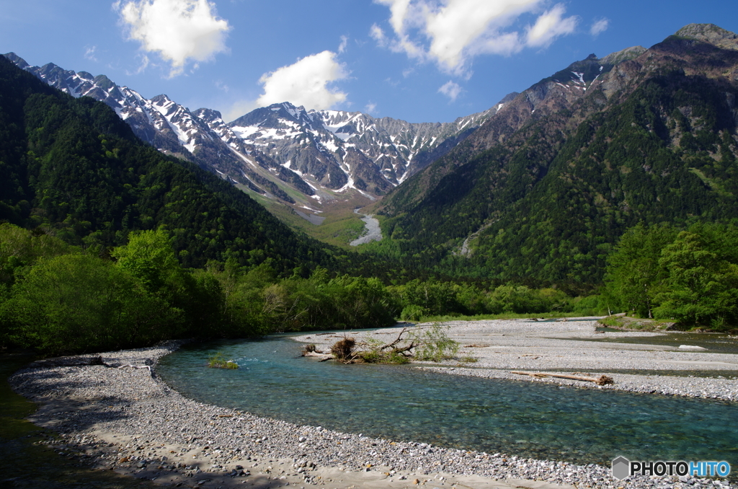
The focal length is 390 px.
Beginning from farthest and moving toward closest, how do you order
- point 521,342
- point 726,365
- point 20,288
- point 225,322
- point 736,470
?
point 225,322, point 521,342, point 20,288, point 726,365, point 736,470

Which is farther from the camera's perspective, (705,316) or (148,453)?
(705,316)

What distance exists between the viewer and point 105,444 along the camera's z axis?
13.4 meters

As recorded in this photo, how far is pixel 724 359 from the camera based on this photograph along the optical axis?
29.9 metres

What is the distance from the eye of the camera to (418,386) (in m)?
23.2

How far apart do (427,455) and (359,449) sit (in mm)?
2250

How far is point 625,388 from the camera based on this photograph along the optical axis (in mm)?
20953

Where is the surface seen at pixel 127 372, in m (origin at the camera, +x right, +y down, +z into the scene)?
(-16.94, 8.96, 27.44)

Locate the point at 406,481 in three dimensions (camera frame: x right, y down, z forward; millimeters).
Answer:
(986, 6291, 10406)

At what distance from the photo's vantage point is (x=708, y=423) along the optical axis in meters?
15.1

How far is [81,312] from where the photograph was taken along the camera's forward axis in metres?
35.9

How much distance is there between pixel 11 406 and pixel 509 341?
49.4 metres

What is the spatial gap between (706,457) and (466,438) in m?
7.17

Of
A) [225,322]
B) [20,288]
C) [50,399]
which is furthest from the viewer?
[225,322]

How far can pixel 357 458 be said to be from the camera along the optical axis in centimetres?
1227

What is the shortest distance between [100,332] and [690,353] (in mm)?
55077

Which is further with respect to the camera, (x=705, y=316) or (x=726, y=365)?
(x=705, y=316)

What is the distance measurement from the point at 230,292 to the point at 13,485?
60.2 m

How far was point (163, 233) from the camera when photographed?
170 feet

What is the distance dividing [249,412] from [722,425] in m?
19.2

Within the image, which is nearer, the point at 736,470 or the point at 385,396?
the point at 736,470

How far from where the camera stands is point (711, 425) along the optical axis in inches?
587

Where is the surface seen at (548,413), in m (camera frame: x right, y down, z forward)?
(7.73, 7.30, 16.91)
